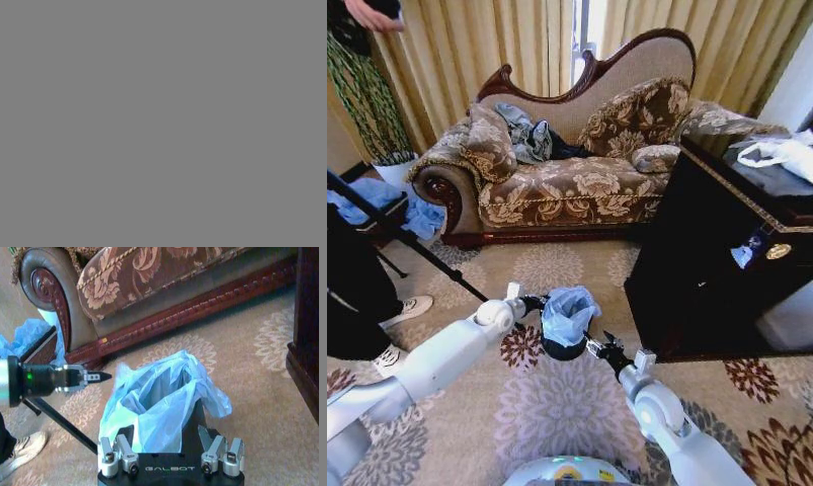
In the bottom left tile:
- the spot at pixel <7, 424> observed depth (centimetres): 119.8
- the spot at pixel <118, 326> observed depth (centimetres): 101.4
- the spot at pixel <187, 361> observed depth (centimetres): 41.1
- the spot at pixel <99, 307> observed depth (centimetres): 88.7
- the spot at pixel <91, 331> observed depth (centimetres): 104.3
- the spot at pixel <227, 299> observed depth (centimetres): 87.6
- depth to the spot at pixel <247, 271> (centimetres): 83.2
